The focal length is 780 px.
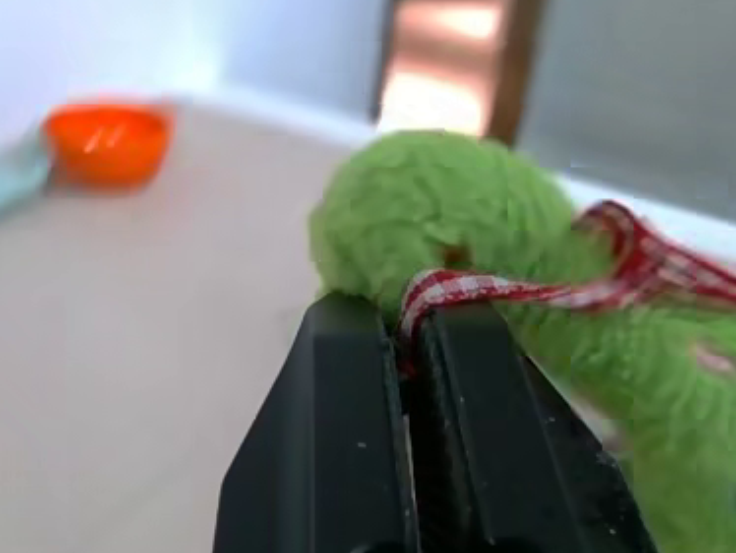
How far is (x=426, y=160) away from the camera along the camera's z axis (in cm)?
10.3

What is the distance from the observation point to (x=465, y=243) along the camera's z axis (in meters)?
0.098

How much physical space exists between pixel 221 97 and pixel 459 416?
0.872 m

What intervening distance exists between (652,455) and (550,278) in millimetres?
25

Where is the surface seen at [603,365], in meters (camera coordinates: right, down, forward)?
(0.030, 0.011, 0.101)

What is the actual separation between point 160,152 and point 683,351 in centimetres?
59.9

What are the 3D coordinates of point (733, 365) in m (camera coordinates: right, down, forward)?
(0.047, 0.011, 0.102)

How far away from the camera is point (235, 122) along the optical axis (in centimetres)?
82.0

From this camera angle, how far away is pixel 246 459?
6.7 cm

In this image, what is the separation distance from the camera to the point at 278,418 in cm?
6.9

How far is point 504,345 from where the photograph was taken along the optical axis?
79 millimetres

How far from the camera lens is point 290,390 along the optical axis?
0.072 m

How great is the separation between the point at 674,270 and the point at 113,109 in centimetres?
65.6

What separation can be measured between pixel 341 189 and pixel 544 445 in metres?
0.047

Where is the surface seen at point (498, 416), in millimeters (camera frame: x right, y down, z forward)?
(11, 12, 69)

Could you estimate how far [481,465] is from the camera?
2.53 inches

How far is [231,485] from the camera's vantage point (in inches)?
2.57
